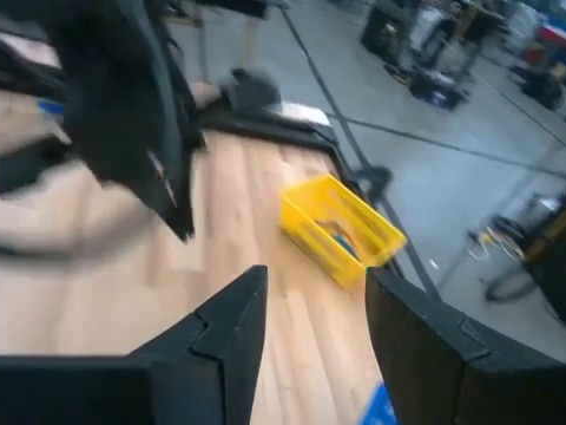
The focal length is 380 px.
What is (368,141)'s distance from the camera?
2857mm

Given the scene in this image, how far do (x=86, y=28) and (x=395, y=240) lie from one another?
43.0 centimetres

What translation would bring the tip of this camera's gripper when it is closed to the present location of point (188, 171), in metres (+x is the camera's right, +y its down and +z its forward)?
(-0.077, -0.047, 0.157)

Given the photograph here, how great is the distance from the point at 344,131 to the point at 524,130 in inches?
118.41

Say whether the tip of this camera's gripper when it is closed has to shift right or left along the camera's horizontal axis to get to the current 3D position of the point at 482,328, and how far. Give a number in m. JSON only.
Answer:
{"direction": "right", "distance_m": 0.025}

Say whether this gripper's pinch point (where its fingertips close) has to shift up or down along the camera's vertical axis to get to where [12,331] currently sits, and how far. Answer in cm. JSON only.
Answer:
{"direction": "down", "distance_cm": 8.2}

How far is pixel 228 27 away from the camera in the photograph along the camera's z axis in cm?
345.5

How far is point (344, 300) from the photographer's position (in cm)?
47.9

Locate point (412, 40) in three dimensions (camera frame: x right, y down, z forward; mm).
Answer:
(1525, -2020, 4475)

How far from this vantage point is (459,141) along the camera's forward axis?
352.8cm

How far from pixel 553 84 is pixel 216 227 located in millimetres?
6231

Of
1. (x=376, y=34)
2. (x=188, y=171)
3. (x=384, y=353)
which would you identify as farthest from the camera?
(x=376, y=34)

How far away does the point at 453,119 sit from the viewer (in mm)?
3914

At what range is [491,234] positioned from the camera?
2410 millimetres

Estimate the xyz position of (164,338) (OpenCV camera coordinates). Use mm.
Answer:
(-20, 21, 64)

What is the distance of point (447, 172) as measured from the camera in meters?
2.918

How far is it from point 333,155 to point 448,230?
6.080 feet

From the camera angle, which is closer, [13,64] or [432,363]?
[432,363]

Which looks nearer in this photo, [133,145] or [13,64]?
[133,145]

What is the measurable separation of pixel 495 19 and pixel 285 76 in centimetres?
231.5

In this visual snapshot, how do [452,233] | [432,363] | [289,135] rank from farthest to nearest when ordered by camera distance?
[452,233], [289,135], [432,363]

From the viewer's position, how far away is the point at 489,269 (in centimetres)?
215.1

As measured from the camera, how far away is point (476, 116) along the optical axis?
4292 millimetres

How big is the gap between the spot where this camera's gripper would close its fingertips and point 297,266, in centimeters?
39.0

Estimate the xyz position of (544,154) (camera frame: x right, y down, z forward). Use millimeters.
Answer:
(2863, -638, 4123)

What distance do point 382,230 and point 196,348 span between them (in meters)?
0.500

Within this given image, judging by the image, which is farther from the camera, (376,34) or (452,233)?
(376,34)
